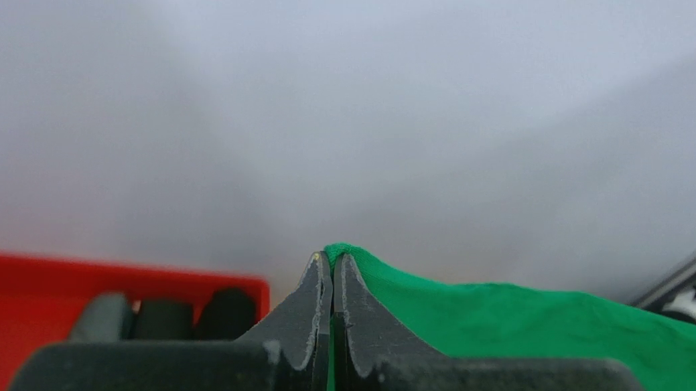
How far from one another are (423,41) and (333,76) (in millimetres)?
96

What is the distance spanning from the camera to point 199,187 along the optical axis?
1.758ft

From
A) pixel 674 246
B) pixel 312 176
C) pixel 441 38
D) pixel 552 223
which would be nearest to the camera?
pixel 441 38

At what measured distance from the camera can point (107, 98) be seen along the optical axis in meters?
0.44

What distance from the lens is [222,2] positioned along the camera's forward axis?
389 millimetres

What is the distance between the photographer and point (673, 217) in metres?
0.71

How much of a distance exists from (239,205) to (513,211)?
1.302ft

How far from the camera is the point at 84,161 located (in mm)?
486

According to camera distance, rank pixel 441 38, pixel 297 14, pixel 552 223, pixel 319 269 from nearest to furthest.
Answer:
pixel 319 269 < pixel 297 14 < pixel 441 38 < pixel 552 223

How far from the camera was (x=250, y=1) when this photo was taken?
0.39m

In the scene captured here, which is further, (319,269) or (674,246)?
(674,246)

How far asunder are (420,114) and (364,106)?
6.8cm

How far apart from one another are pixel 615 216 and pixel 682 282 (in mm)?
246

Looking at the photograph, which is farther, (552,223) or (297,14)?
(552,223)

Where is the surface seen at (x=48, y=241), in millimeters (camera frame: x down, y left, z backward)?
(62, 403, -567)

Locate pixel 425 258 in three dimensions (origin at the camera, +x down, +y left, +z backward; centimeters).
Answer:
(10.2, -12.4, -70.4)

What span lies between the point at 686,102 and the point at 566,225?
0.757 ft

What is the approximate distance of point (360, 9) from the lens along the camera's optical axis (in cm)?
41.0

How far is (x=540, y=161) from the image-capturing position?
0.58m

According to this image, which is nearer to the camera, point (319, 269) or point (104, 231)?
point (319, 269)

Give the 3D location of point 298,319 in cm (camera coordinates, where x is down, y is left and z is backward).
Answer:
(2.6, 1.0, -8.8)

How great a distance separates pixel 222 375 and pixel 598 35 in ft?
1.77

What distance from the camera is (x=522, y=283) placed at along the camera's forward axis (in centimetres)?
79.9
